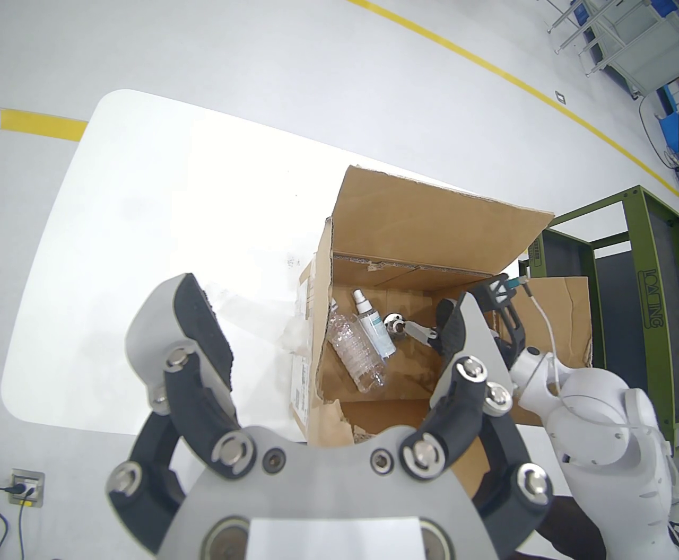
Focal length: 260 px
Operator: The surface at (512, 464) is how far from the camera?
Robot: 6.8 cm.
Operator: How do the surface at (382, 100) and the surface at (154, 472) compare, which is closer to the camera?
Robot: The surface at (154, 472).
Operator: does the surface at (235, 10) exceed 90 cm in distance from the camera
Robot: Yep.
Operator: Tell me the distance from the viewpoint to the surface at (84, 129).
Robot: 94.2 cm.
Operator: Give me the range from the camera to the surface at (177, 264).
Robot: 42.5 cm.
Operator: Given 90 cm, is the surface at (401, 365) nearer the camera than that?
Robot: Yep.
